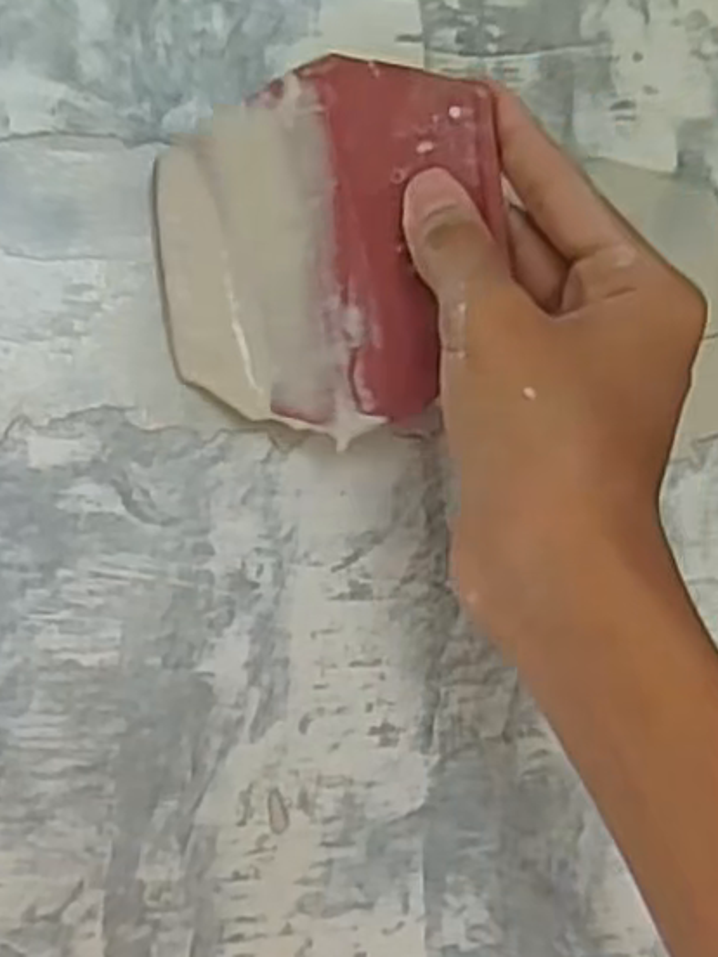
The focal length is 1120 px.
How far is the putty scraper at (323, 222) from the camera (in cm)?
30.7
